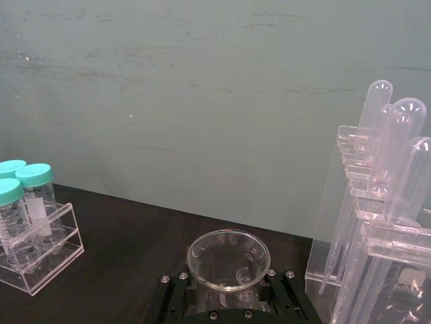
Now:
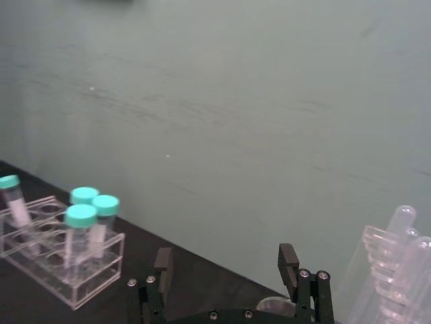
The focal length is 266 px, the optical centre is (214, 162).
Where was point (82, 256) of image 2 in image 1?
[18, 237]
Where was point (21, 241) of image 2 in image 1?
out of view
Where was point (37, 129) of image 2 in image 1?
out of view
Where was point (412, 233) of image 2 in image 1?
[389, 109]
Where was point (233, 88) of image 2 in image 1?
[179, 20]
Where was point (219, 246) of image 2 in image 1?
[207, 198]
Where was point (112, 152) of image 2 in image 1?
[72, 126]
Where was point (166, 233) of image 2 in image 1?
[152, 197]
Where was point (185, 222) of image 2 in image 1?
[167, 181]
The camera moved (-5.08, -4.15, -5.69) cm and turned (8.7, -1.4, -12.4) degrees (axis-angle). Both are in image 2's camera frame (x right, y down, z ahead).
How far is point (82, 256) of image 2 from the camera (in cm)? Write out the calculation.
In image 1: (18, 237)
Lens distortion: small
With the camera's turn undone = (18, 237) rotated by (-8.7, 1.4, 12.4) degrees = (4, 235)
Parallax in x = 4 - 82 = -78 px
Pixels from centre = 4 - 214 = -210 px
Depth = (focal length * move right - pixels from centre * move ahead) / parallax = (266 * (-5.08) - (-210) * (-5.69)) / (-78) = (-1351.28 - 1194.9) / (-78) = -2546.18 / (-78) = 32.6 cm
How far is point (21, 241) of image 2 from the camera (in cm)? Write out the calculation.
In image 1: out of view, so can't triangulate
Depth ~ 40.9 cm
